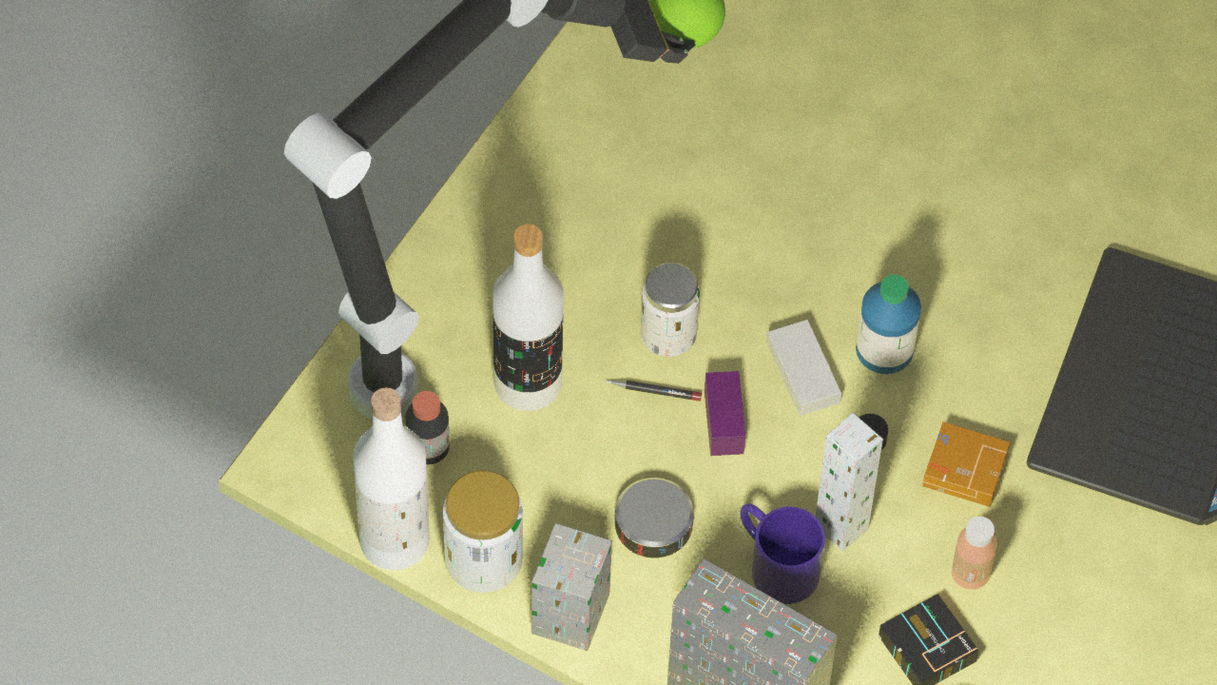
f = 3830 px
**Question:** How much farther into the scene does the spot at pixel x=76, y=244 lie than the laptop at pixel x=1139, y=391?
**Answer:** approximately 89 centimeters

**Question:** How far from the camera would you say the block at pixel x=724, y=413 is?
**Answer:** approximately 421 centimeters

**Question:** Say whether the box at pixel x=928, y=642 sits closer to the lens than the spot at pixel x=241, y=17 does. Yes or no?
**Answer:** yes

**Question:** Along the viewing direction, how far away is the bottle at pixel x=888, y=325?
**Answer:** approximately 420 centimeters

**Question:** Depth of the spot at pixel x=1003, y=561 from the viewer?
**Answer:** approximately 417 centimeters

